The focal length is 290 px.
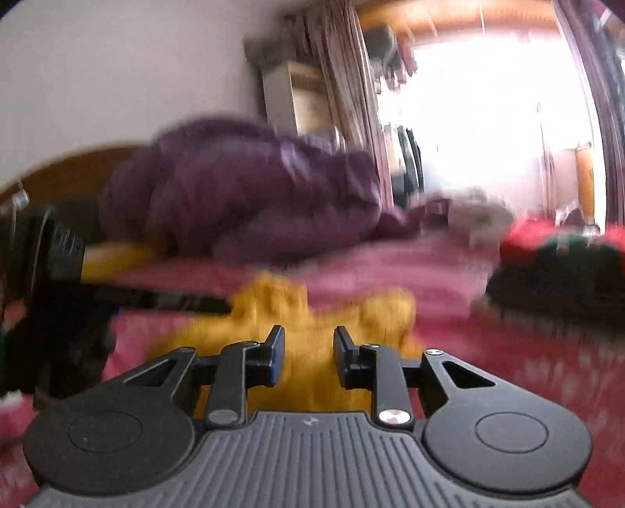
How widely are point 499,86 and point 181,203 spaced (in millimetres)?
3497

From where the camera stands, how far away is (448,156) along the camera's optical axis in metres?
2.94

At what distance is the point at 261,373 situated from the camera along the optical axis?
9.5 cm

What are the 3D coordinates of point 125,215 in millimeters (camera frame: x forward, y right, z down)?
(852, -630, -166)

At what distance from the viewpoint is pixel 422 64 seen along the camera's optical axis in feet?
8.89

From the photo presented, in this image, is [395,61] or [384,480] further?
[395,61]

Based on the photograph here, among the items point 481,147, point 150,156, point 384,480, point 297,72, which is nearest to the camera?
point 384,480

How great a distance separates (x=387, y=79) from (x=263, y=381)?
3029 millimetres

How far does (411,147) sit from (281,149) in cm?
238.4

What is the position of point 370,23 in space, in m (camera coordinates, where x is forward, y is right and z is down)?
(1.911, 0.558, -2.156)

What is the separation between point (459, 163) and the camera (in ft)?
9.54

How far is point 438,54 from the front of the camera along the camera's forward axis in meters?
2.57

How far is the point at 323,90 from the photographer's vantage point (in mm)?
2150

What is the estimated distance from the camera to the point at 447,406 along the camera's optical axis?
60 millimetres

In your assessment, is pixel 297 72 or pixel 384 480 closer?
pixel 384 480

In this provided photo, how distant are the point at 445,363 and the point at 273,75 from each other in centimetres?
238.0

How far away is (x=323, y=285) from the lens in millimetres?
502
